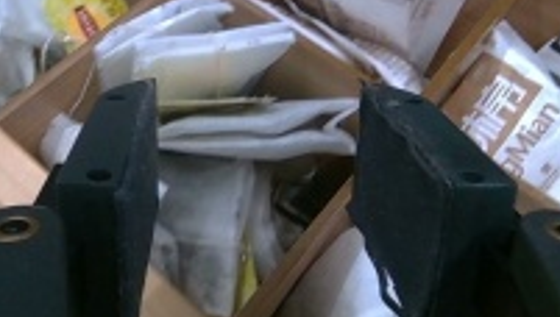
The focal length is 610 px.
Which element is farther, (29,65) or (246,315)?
(29,65)

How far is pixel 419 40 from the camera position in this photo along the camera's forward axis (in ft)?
0.669

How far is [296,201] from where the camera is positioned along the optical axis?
0.524 feet

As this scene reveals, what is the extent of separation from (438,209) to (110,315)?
43 mm

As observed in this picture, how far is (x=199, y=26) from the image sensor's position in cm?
15.2

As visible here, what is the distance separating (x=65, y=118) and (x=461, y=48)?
0.101m

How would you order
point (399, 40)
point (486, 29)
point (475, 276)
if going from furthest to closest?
point (399, 40) → point (486, 29) → point (475, 276)

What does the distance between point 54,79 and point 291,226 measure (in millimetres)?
71

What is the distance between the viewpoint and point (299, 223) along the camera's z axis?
161 mm

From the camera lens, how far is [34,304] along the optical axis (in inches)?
2.21

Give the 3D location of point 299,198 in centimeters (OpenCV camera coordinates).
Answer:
(0.5, 1.0, 16.0)

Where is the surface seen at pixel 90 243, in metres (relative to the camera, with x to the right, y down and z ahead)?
(-0.023, 0.010, 0.073)

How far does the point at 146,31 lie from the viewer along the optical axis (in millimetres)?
143

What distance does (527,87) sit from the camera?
0.574 feet

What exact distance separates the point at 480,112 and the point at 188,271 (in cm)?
9.3

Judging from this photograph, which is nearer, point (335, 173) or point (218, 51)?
point (218, 51)

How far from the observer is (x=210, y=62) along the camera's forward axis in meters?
0.143

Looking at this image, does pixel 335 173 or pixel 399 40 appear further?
pixel 399 40

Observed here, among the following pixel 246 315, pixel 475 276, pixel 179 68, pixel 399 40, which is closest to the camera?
pixel 475 276

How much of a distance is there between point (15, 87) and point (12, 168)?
4.3cm

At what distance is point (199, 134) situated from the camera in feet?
0.442

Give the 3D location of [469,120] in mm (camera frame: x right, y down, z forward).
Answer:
(52, -11, 176)
